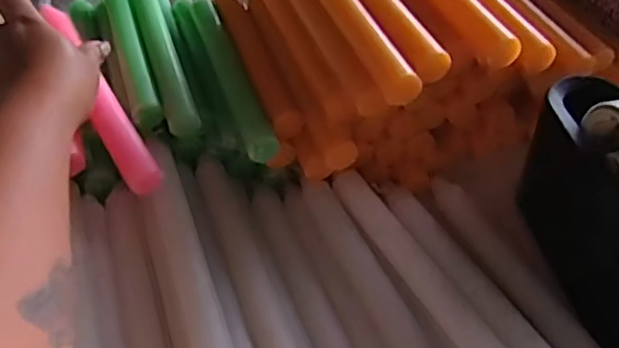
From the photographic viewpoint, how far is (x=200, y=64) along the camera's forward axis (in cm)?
53.9

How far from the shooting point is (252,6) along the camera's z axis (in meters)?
0.553

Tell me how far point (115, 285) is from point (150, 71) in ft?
0.569

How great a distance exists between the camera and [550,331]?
39.6cm

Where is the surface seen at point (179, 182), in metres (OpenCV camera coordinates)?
(-0.091, 0.006, 0.454)

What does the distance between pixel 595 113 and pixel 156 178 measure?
0.279 m

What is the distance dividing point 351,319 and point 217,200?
12.9 centimetres

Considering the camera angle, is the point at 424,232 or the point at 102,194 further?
the point at 102,194

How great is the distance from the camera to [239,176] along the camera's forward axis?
0.500m

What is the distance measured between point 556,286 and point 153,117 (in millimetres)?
301

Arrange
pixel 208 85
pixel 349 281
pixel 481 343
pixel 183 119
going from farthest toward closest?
pixel 208 85 → pixel 183 119 → pixel 349 281 → pixel 481 343

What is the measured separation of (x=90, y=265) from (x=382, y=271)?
186 millimetres

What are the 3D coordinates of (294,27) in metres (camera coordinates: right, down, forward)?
(-0.011, -0.112, 0.489)

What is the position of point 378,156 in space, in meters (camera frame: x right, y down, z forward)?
(0.052, -0.014, 0.489)

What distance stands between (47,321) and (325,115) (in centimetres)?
23.2

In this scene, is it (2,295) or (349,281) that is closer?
(2,295)

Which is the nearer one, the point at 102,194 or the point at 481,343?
the point at 481,343

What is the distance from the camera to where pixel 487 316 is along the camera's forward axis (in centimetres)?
38.3

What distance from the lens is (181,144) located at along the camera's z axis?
1.622 feet

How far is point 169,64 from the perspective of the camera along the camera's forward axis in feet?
1.652

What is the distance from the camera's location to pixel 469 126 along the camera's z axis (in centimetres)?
50.0

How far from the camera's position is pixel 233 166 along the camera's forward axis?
50.4 centimetres

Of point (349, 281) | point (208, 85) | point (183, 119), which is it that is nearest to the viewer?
point (349, 281)
